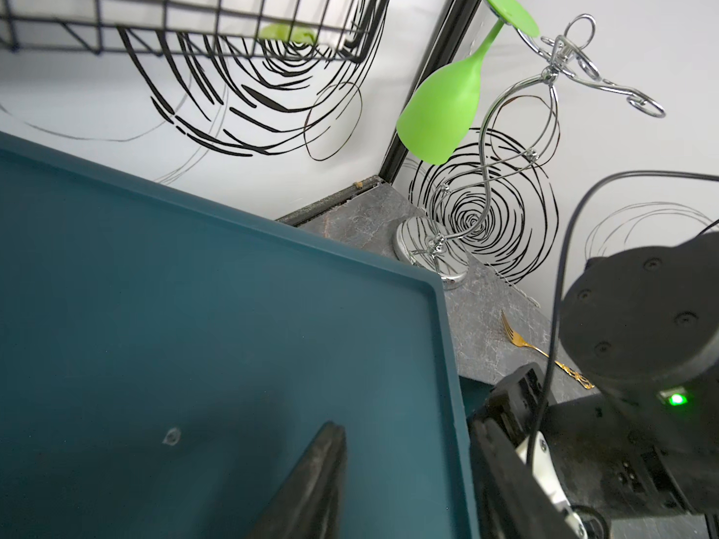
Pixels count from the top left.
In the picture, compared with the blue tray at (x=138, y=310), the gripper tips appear lower.
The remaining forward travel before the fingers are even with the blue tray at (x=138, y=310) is 3.6 centimetres.
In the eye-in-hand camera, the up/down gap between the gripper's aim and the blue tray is 1.5 centimetres up.
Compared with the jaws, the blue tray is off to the left.
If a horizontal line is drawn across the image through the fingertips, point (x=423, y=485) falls below it.
